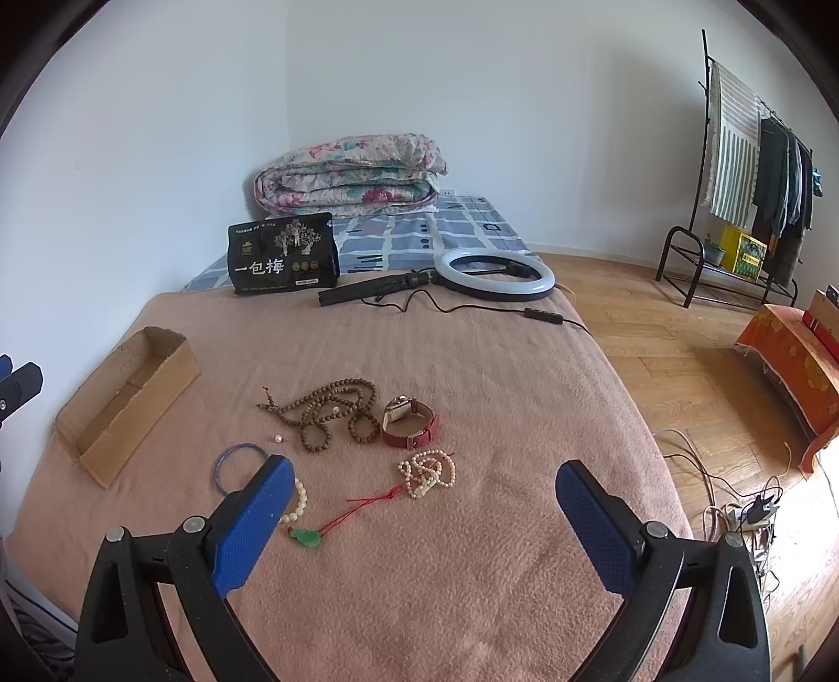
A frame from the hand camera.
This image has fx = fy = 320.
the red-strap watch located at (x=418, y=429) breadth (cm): 6
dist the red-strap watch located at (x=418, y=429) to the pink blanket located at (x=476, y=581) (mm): 173
